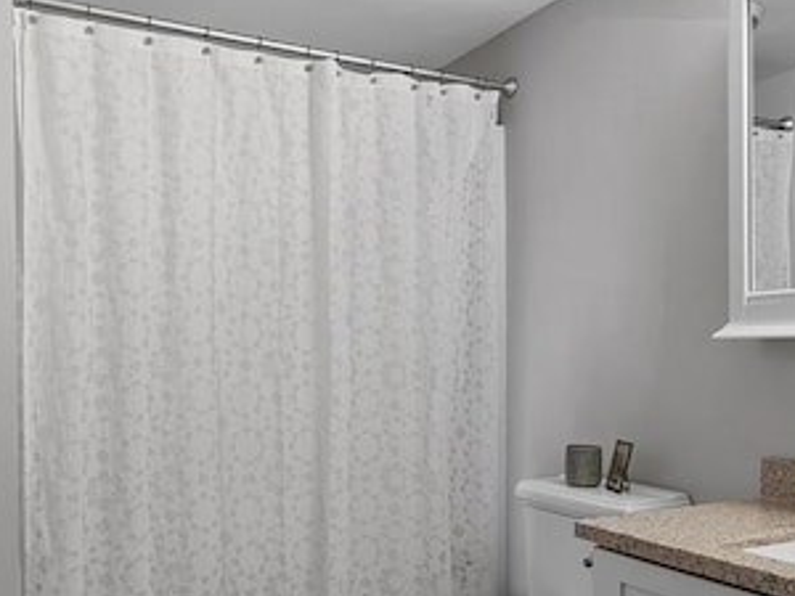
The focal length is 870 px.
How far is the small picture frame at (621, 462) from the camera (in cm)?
234.4
